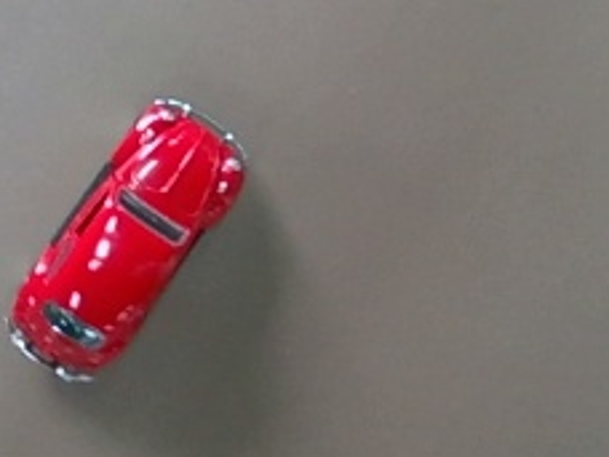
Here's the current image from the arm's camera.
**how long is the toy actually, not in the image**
4.3 in

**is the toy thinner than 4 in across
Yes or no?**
Yes

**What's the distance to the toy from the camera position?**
14.4 in

